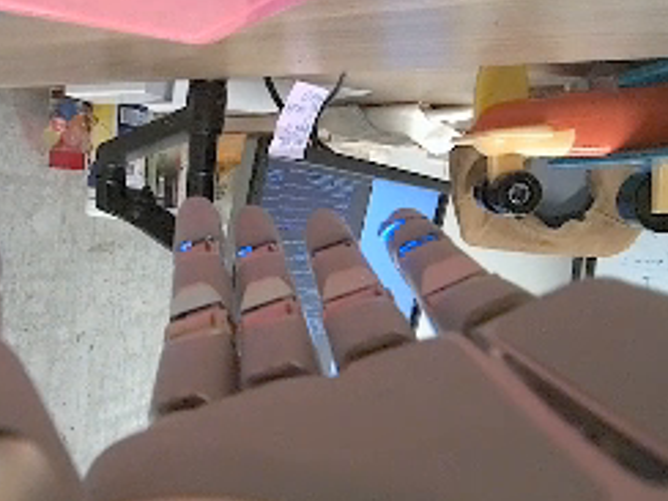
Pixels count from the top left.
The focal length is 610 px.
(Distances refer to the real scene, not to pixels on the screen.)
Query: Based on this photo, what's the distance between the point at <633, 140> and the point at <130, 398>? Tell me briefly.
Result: roughly 48.1 inches
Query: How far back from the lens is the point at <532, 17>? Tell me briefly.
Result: Somewhere near 16.7 inches.
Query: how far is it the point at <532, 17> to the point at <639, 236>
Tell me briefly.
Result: About 63.5 inches apart.
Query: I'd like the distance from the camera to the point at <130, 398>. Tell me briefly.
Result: Its depth is about 58.9 inches.
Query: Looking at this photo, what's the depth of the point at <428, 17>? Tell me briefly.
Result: Approximately 16.7 inches.
